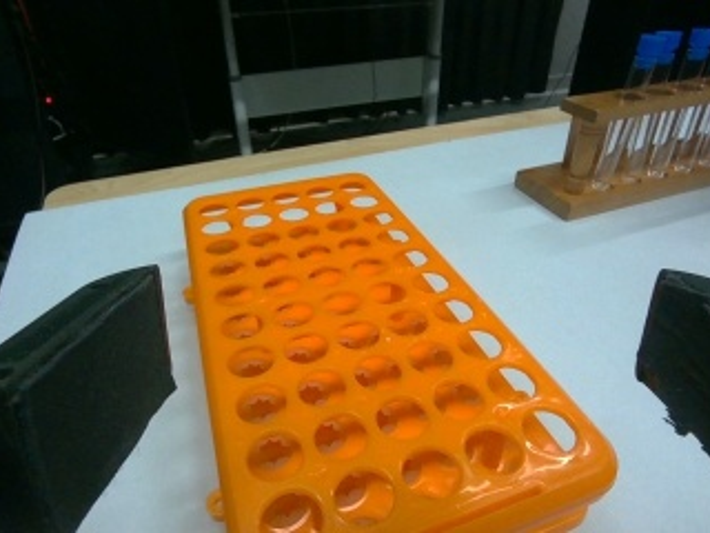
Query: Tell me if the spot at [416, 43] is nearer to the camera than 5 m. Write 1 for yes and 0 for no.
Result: 1
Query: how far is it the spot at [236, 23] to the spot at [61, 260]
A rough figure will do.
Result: Approximately 1.75 m
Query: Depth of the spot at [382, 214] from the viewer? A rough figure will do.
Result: Approximately 0.29 m
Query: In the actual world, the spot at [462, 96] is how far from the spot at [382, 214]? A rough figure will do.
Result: Approximately 2.45 m
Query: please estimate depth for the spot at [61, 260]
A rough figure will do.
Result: Approximately 0.34 m
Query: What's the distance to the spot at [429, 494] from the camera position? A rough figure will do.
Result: Approximately 0.15 m
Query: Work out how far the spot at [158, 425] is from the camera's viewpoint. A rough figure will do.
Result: Approximately 0.23 m
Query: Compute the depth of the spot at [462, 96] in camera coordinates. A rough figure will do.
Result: Approximately 2.52 m
